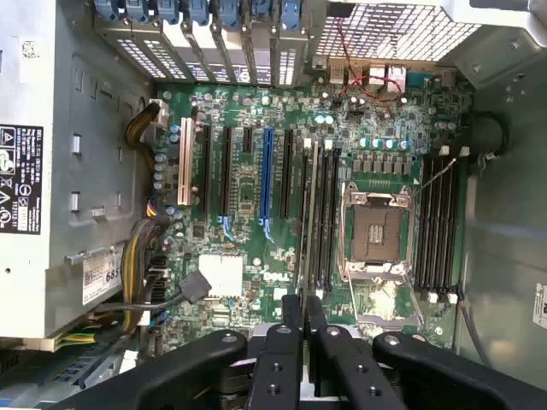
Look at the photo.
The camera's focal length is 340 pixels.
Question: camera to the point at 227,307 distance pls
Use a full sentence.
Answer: Looking through the camera, the point at 227,307 is about 34.6 centimetres away.

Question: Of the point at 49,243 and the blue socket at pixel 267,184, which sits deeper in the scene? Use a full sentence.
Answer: For the point at 49,243 versus the blue socket at pixel 267,184, the deeper object is the blue socket at pixel 267,184.

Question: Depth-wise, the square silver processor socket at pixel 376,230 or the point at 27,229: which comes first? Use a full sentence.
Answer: Comparing how far the square silver processor socket at pixel 376,230 and the point at 27,229 are from the camera, the nearer is the point at 27,229.

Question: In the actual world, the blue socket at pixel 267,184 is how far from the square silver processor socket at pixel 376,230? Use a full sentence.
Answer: The blue socket at pixel 267,184 and the square silver processor socket at pixel 376,230 are 12.1 centimetres apart.

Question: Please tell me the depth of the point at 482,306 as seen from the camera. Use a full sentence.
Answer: In camera coordinates, the point at 482,306 has a depth of 31.9 centimetres.

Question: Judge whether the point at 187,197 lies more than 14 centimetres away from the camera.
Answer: Yes

